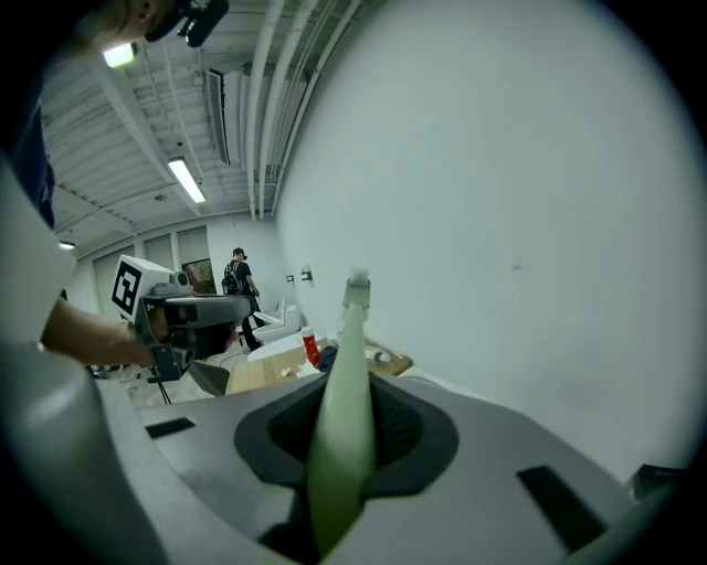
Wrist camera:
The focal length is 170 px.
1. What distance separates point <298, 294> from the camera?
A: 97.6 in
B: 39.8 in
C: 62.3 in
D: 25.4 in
A: 97.6 in
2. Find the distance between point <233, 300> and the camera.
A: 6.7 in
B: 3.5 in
A: 6.7 in
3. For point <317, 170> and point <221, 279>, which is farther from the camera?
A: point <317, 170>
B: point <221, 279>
B: point <221, 279>
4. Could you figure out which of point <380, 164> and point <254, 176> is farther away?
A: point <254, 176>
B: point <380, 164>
A: point <254, 176>
